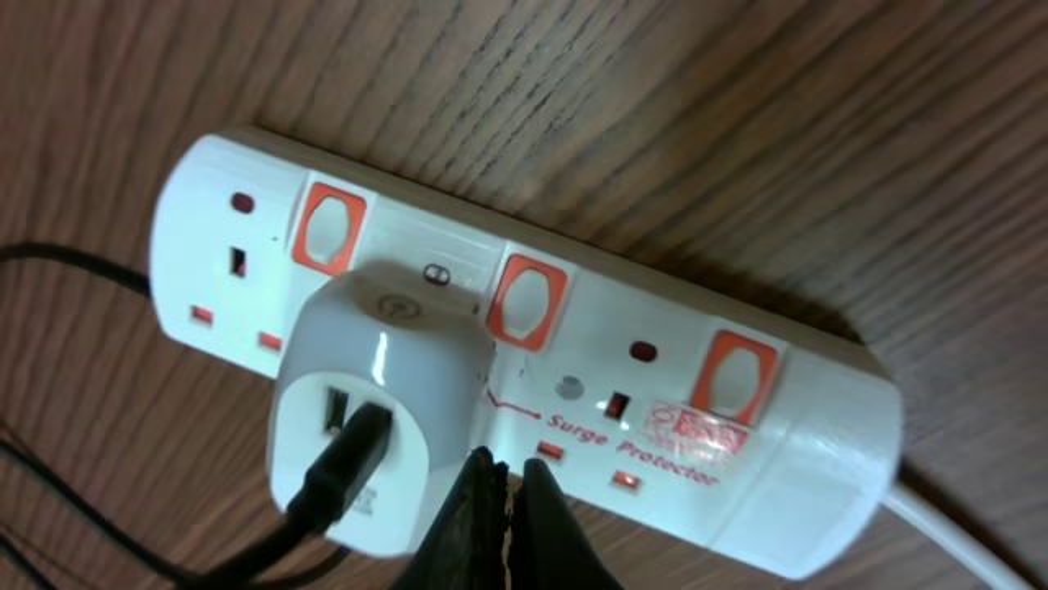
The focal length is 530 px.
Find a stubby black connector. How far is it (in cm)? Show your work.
Location: (339, 472)
Endpoints: (306, 522), (383, 408)
Span in the image = √((383 − 306)² + (522 − 408)²) = 138 px
Actual span ≈ 2.4 cm
Depth = focal length × actual span ÷ span in the image = 530 × 2.4 ÷ 138 = 9.2 cm
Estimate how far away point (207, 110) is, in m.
0.154
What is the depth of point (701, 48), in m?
0.121
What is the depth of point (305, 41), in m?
0.140
